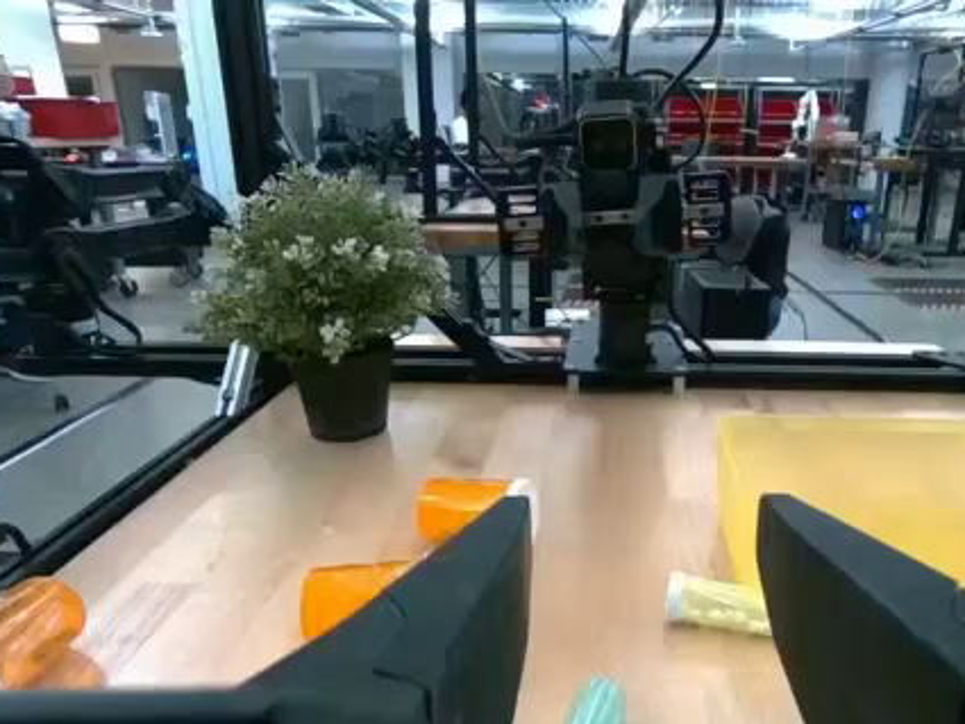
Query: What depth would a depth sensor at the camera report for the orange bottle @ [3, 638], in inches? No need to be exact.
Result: 13 in
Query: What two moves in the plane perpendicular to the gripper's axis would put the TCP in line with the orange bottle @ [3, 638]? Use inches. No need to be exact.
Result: 11 in to the left, 6 in down
